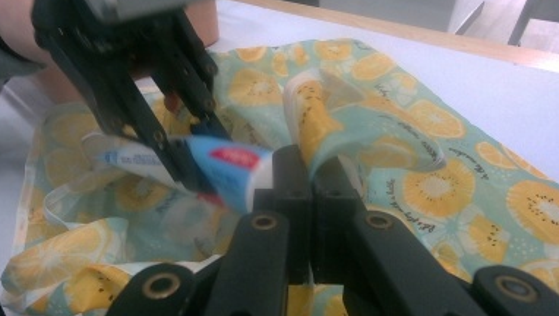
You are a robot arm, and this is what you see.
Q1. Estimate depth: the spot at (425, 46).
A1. Approx. 0.420 m

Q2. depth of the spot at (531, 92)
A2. Approx. 0.326 m

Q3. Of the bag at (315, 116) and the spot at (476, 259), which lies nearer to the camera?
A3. The bag at (315, 116)

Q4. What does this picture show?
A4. Black robotic grippers are handling a white, blue and red tube and a green and yellow fruit-patterned bag or cloth on a pale table.

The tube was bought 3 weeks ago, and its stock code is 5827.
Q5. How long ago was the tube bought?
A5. 3 weeks ago

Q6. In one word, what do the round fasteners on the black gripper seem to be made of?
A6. Metal

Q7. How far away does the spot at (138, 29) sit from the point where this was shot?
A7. Approx. 0.180 m

